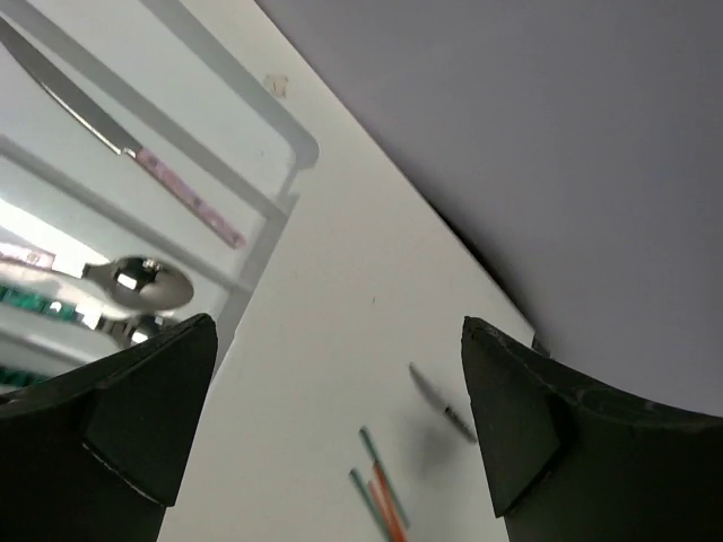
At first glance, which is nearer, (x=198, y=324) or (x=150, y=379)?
(x=150, y=379)

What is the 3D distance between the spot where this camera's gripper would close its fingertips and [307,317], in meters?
0.33

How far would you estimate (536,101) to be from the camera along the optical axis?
1.379 feet

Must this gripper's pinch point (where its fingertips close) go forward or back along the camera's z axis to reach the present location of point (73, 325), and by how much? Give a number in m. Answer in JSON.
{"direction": "forward", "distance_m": 0.162}

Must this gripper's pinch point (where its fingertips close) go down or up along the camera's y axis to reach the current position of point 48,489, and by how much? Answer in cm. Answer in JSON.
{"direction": "down", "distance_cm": 1.7}

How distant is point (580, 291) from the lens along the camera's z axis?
2.318 ft

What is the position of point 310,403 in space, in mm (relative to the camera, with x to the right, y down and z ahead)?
(-46, 138, 477)

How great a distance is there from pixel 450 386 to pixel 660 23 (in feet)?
1.66

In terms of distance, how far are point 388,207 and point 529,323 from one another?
47.4cm

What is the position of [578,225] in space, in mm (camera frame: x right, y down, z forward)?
(289, -64, 563)

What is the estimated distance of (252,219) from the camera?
41.7 centimetres

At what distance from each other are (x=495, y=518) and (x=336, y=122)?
2.407ft

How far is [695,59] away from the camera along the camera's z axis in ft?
1.09

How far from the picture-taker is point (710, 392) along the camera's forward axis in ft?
2.66

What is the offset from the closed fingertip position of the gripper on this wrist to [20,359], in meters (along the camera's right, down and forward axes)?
(-0.216, 0.039, 0.143)

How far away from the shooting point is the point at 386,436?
57.1 centimetres

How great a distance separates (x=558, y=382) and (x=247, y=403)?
1.238ft

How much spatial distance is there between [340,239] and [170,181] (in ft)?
0.66

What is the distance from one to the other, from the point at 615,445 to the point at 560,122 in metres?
0.44

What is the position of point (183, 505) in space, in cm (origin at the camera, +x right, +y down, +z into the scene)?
(-14.6, 19.8, 37.8)

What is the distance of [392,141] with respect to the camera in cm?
54.5

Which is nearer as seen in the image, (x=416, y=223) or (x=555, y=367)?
(x=555, y=367)

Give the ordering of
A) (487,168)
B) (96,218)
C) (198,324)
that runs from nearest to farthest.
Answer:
(198,324) → (96,218) → (487,168)

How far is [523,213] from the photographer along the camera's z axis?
585mm

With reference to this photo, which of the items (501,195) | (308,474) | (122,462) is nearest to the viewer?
(122,462)

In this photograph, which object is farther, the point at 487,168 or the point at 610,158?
the point at 487,168

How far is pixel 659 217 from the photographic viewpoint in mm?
496
